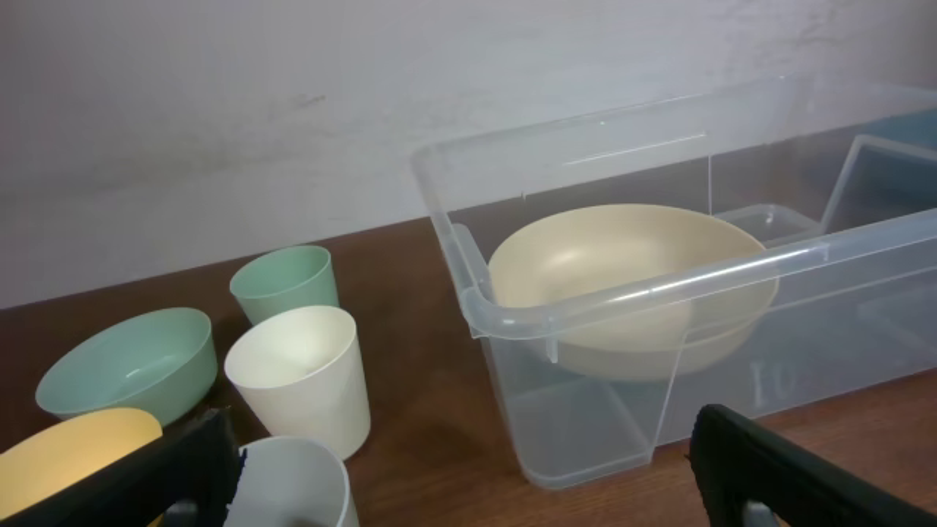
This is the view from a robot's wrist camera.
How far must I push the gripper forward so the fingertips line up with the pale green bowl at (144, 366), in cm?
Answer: Estimated 26.2 cm.
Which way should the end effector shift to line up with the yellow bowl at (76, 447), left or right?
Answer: Going by the photo, left.
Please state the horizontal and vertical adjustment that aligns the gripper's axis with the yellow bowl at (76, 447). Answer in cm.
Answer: Aligning the claw with the yellow bowl at (76, 447) in the gripper frame takes 25.2 cm to the left and 16.6 cm down.
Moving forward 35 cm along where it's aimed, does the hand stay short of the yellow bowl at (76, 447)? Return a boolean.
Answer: false
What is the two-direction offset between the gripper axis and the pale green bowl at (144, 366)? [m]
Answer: It's 0.287 m to the left and 0.191 m down in the gripper's frame.
